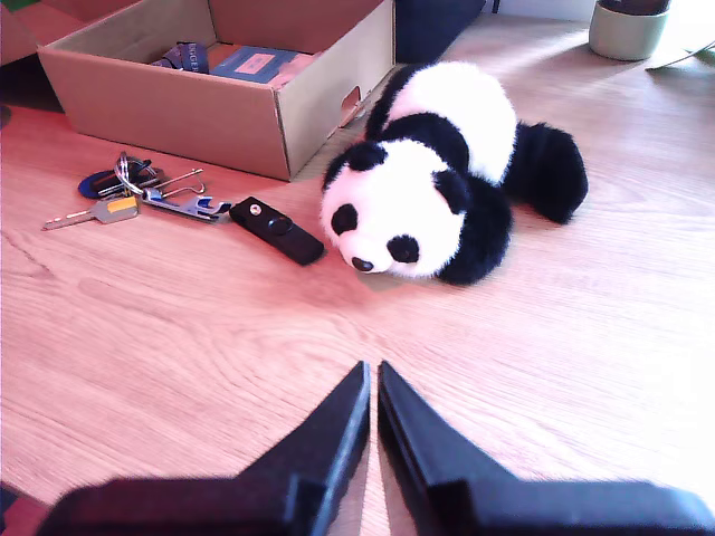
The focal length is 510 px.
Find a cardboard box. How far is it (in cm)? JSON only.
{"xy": [259, 128], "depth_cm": 33.5}
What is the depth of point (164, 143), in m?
0.383
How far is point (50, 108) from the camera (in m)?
0.453
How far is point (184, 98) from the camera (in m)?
0.342
